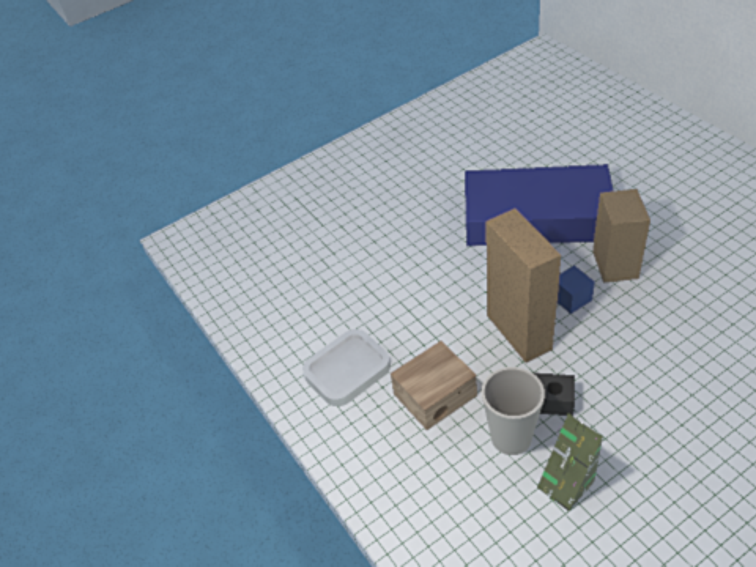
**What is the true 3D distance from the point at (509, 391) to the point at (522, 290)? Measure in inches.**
4.5 inches

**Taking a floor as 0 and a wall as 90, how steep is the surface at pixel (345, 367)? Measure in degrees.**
0°

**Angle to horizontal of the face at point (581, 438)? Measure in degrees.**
63°

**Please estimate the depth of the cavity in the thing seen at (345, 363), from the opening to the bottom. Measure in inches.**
0.3 inches

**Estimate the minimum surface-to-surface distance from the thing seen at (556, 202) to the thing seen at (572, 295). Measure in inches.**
3.0 inches

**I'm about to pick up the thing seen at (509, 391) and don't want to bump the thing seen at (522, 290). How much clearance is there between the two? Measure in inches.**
2.9 inches

